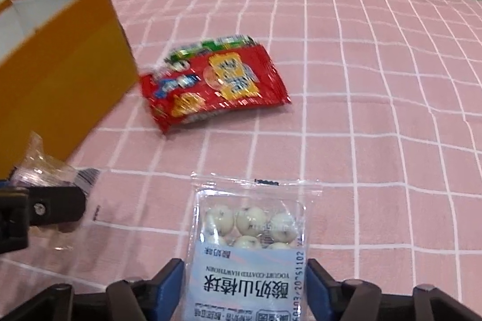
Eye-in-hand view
[INFO] depth to the pink checked cloth seen at 447,128: 24.5 centimetres
[INFO] the red snack packet seen at 203,86 longest visible dimension: 11.3 centimetres
[INFO] camera-to-red snack packet seen at 203,86 distance: 26.4 centimetres
